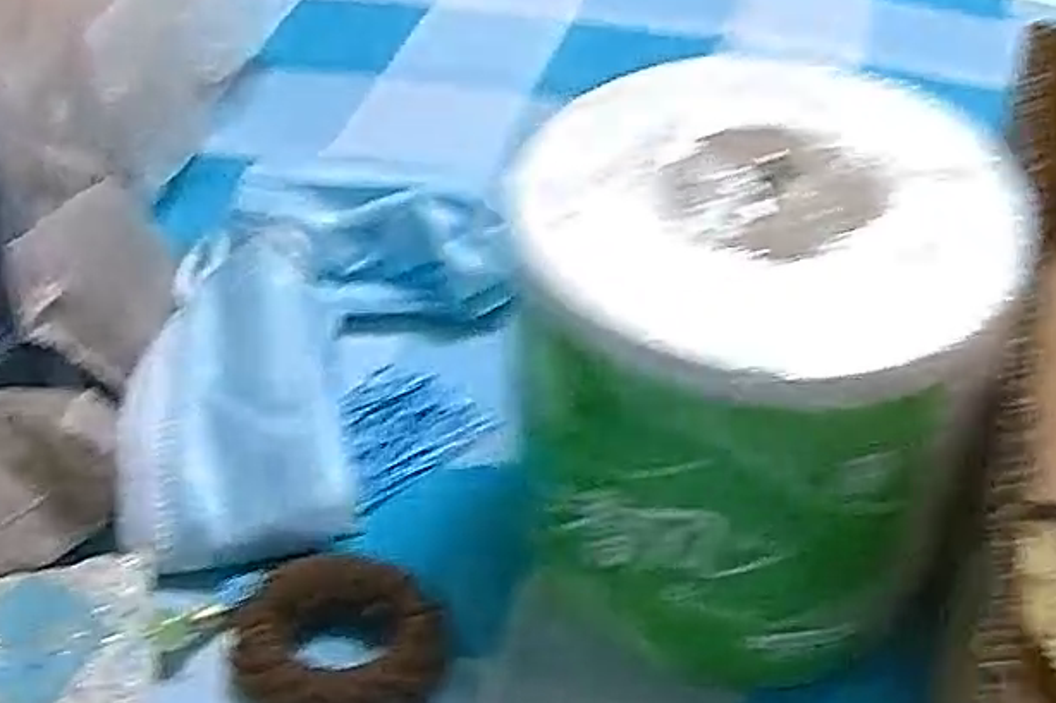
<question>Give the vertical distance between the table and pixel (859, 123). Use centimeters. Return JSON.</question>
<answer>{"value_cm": 9.7}</answer>
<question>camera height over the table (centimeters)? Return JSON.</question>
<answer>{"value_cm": 23.8}</answer>
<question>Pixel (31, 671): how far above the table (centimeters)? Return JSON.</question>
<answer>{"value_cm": 1.7}</answer>
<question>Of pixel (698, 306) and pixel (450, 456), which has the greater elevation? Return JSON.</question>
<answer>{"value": "pixel (698, 306)"}</answer>
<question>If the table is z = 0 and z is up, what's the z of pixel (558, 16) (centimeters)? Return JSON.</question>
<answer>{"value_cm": 0.0}</answer>
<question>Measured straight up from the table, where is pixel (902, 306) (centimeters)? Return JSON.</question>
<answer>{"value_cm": 9.7}</answer>
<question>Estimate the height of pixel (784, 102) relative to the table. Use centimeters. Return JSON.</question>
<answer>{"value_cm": 9.7}</answer>
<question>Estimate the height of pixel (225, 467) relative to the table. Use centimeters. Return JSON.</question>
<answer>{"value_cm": 1.9}</answer>
